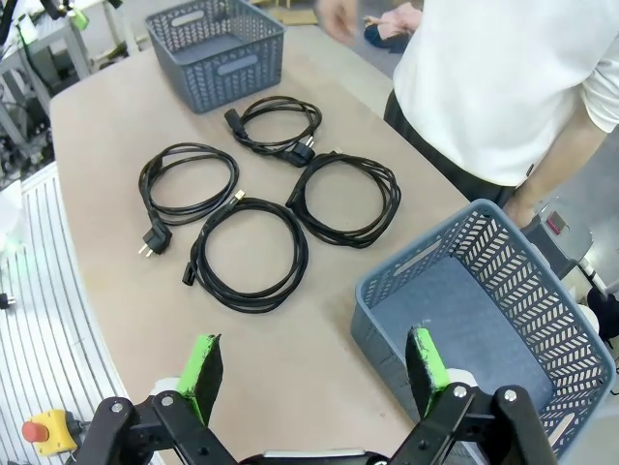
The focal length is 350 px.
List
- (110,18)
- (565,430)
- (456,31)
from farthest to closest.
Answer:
1. (110,18)
2. (456,31)
3. (565,430)

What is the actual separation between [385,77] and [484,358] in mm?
2336

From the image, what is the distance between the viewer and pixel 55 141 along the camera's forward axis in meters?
0.60

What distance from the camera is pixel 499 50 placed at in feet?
1.31

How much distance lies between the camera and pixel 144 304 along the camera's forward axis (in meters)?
0.45

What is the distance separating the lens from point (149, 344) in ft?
1.38

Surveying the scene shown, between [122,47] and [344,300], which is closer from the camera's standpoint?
[344,300]

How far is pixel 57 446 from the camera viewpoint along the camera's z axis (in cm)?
39.8

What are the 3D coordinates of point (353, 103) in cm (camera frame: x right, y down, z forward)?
(8.8, -27.8, 66.4)

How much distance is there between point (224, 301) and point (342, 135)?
363 millimetres

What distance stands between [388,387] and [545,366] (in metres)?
0.24

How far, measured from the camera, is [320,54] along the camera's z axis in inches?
95.57

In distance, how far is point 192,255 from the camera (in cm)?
47.2

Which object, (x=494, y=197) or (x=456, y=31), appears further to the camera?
(x=494, y=197)

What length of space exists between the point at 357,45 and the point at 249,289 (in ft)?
8.84

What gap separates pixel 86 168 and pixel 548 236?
4.626 feet

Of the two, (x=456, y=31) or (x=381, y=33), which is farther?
(x=381, y=33)

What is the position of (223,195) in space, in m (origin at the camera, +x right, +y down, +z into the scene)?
(-0.134, -0.072, 0.533)

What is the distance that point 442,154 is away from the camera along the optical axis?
0.60 m

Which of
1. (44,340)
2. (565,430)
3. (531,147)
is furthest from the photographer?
(44,340)

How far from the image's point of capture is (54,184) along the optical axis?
2.392ft

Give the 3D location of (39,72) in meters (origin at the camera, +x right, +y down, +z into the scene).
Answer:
(-1.706, -1.066, 1.542)

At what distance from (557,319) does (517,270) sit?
0.09m
